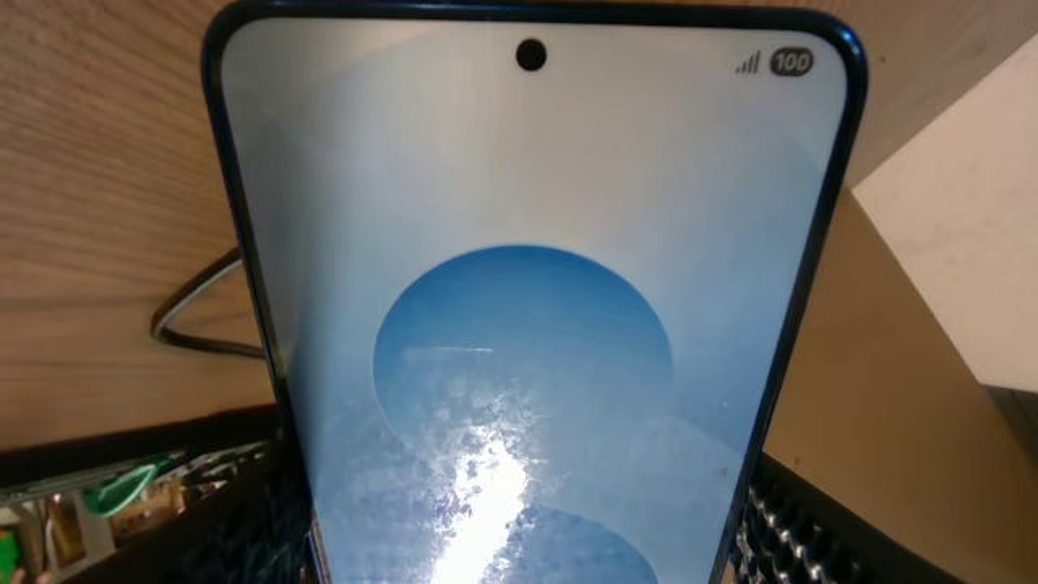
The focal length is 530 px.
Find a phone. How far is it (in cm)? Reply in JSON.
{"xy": [536, 177], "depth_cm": 6.4}
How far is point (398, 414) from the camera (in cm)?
7.9
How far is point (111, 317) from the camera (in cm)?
20.3
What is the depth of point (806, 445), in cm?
85.7
